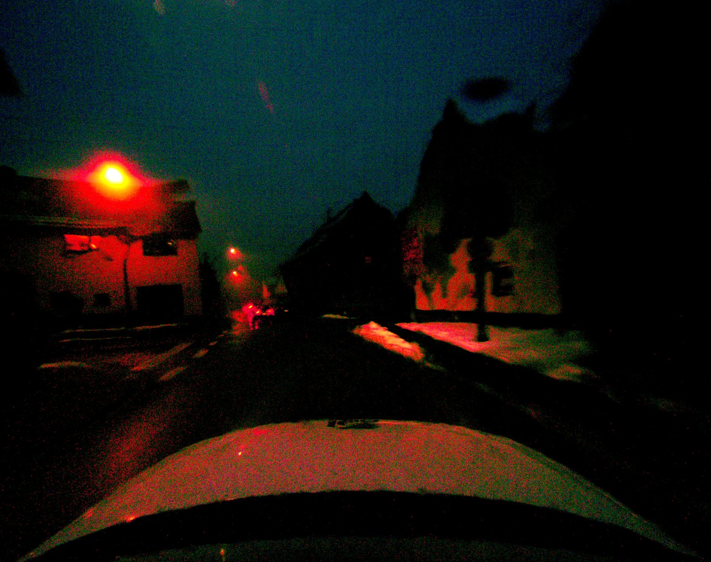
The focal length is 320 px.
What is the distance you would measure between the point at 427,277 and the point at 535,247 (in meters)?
6.00

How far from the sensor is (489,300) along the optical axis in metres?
13.3

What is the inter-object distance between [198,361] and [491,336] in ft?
27.6

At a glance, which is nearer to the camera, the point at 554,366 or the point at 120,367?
the point at 554,366

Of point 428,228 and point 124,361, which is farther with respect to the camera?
point 428,228

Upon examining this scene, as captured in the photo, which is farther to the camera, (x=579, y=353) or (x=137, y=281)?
(x=137, y=281)

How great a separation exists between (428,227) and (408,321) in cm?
493

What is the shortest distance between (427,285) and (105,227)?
1842 cm

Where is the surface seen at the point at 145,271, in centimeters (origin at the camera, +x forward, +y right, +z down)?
(1913, -1283, -55)

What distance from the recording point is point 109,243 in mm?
18308

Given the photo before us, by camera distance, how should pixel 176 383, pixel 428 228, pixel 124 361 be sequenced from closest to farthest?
pixel 176 383
pixel 124 361
pixel 428 228

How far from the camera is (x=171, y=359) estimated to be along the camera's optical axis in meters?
9.11

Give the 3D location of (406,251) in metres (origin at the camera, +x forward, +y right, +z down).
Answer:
(16.24, 2.61, -1.45)

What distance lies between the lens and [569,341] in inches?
323

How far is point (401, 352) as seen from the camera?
8793 mm

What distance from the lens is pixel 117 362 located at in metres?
8.54

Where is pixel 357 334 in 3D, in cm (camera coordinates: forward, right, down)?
(1410, 8, 238)

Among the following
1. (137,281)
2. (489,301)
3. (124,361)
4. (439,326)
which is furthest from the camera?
(137,281)

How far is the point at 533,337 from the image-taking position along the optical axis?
9077 millimetres

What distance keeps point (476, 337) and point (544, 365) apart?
124 inches

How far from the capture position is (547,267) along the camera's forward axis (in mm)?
11123

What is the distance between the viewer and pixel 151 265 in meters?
19.3

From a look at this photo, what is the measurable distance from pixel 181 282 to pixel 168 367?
1405 centimetres
